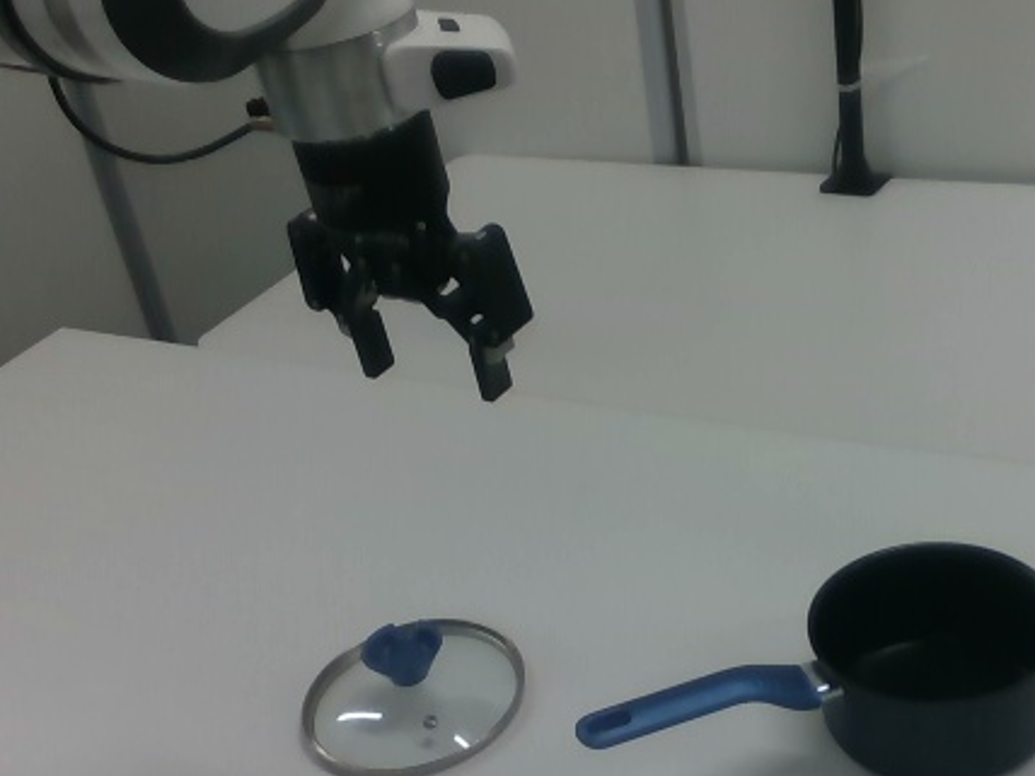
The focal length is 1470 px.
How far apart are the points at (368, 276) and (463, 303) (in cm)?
6.0
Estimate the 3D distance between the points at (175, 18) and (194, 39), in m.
0.012
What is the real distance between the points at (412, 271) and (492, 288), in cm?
4.9
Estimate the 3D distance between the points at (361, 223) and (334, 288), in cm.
11.0
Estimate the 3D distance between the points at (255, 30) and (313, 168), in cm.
11.9
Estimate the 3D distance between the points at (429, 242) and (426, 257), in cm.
1.0
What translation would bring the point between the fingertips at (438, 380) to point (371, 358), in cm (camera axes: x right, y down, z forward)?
-4.2, -1.4, 1.1
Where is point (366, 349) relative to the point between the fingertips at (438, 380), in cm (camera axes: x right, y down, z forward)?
-4.4, -1.9, 0.6
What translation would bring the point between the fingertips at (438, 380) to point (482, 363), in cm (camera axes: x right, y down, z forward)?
3.1, -0.6, -4.7
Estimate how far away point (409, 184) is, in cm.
77.1
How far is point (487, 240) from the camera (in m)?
0.783
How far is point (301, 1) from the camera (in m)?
0.669
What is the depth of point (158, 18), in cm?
62.8
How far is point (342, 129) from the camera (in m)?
0.739
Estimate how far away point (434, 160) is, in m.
0.783
